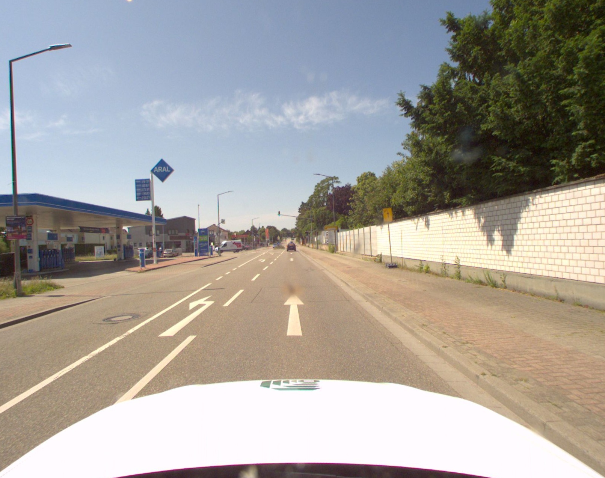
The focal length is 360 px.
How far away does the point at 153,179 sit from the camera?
31182mm

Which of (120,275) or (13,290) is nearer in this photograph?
(13,290)

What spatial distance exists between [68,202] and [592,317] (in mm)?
28290

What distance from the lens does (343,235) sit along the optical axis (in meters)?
36.9

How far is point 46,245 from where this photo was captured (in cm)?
2792

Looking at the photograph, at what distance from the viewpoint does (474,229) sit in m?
10.7

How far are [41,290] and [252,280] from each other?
27.2 ft

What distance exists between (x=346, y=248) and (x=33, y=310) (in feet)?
93.8

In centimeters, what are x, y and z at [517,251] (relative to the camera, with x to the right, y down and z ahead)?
(499, 28, 877)

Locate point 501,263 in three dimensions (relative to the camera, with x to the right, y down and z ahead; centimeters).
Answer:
(499, 60, 945)

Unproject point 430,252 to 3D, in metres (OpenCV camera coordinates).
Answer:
(4.81, 0.51, 14.13)

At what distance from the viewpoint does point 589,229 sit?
6729mm

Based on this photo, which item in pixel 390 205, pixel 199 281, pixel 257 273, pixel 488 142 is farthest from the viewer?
pixel 390 205

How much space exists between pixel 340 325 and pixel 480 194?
20.5ft

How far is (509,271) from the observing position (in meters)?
9.12

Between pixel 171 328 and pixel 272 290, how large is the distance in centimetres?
537

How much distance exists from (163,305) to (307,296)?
152 inches

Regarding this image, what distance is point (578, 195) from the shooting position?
22.7ft

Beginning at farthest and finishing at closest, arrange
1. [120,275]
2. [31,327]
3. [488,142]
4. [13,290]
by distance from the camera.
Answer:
[120,275] > [13,290] > [488,142] > [31,327]

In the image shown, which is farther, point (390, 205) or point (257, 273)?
point (390, 205)

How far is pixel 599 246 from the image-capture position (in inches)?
257

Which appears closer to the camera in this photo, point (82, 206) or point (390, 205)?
point (390, 205)

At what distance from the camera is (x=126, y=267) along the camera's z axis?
2984cm
